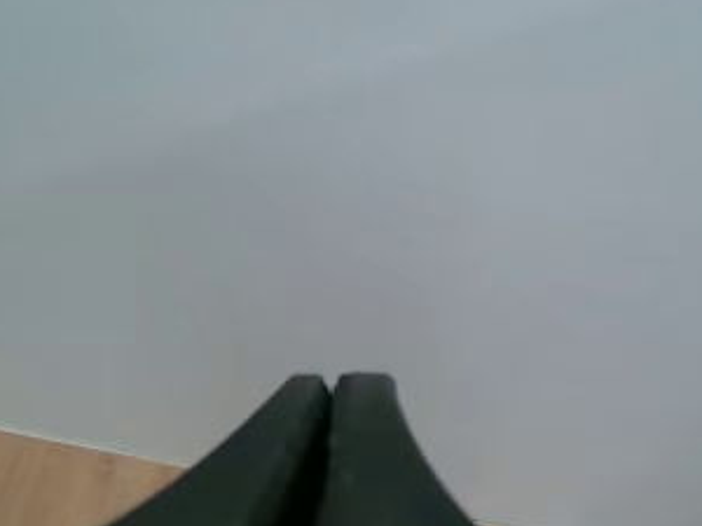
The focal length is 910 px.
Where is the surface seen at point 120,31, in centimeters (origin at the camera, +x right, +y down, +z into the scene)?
(-8.2, -8.3, 32.6)

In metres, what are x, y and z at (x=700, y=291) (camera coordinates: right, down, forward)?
(0.151, 0.012, 0.382)

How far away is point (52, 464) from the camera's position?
21.78 inches

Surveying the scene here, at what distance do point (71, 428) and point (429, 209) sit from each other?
288 mm

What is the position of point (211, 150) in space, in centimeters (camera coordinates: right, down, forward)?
(-5.4, -4.5, 36.4)

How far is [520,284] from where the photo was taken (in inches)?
15.57

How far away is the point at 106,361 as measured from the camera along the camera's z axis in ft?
1.611

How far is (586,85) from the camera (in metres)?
0.311

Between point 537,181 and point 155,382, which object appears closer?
point 537,181

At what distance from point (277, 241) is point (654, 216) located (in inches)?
6.26

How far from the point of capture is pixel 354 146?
35.0 cm

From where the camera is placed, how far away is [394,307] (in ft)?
1.383

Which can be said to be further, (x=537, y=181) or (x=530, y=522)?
(x=530, y=522)

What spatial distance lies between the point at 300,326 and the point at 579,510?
0.217 meters

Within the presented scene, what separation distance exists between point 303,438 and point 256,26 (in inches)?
9.44

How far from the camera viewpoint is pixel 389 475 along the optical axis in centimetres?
8.9

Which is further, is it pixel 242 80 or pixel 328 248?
pixel 328 248

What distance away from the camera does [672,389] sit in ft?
1.432

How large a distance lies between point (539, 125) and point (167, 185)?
15.6cm

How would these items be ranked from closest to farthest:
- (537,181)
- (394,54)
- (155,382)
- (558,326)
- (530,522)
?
(394,54) < (537,181) < (558,326) < (155,382) < (530,522)

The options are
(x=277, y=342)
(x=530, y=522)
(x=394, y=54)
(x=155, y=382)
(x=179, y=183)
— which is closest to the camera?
(x=394, y=54)

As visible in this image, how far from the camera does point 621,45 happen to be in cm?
29.5

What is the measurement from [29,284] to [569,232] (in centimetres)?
25.6
